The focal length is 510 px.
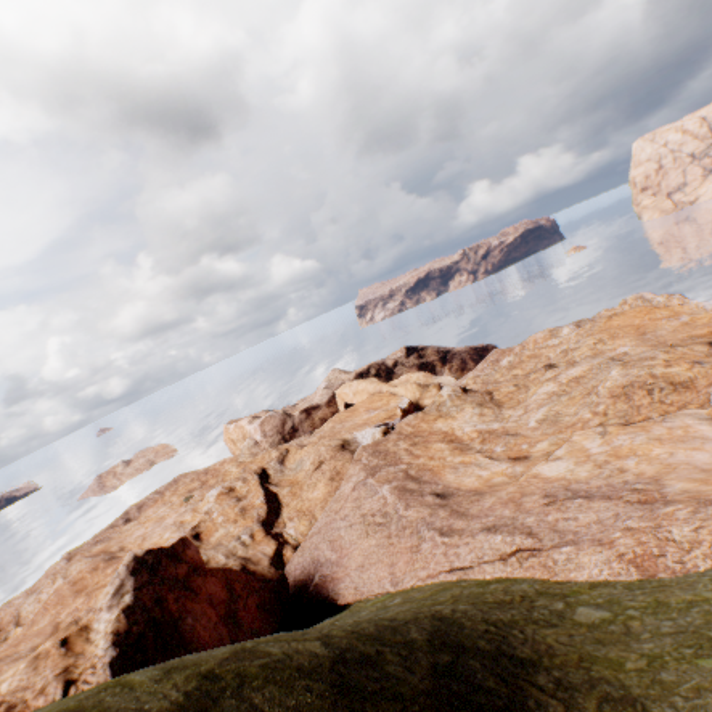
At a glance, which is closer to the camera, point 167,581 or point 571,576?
point 571,576

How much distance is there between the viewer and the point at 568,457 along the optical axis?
3085 cm

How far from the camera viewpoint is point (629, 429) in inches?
1241

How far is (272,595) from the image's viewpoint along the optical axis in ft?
105

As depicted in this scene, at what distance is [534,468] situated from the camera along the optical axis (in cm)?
3186

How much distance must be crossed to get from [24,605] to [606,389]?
50.5 m

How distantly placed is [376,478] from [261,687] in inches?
1113

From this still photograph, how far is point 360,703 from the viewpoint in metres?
10.2

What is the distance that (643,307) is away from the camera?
53.2m

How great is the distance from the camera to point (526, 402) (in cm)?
4574

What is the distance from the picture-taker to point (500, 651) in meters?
14.3

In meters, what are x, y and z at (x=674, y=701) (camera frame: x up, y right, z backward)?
(-8.05, 7.24, -12.09)

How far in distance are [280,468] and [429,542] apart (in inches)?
1211

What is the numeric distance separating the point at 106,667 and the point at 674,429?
29.9m

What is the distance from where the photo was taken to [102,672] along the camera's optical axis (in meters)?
16.3

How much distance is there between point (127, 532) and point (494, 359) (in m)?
51.0

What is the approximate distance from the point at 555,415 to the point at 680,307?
66.9ft

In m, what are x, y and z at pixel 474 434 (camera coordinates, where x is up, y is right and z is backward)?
(-6.78, 9.43, -42.89)

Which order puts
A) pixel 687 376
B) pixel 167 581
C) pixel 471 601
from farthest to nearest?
pixel 687 376 > pixel 167 581 > pixel 471 601

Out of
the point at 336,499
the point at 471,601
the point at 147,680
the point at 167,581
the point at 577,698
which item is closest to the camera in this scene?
the point at 147,680

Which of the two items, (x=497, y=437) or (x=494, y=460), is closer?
(x=494, y=460)

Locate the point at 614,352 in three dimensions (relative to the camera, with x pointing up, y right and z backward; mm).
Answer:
(-191, 21691, -46887)
